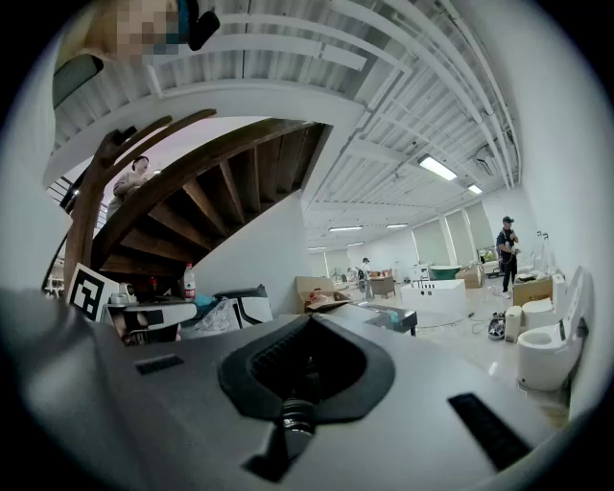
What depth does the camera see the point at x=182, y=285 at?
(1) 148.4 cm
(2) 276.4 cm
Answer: 1
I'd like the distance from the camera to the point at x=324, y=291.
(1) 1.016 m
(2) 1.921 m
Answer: 2
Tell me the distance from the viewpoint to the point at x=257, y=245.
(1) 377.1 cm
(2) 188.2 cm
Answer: 2
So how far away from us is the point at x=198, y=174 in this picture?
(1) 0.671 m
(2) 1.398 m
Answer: 1
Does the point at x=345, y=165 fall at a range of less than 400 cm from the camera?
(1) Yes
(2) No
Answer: 1
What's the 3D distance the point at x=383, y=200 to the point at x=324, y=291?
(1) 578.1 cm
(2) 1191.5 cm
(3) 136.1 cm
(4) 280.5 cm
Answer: 4
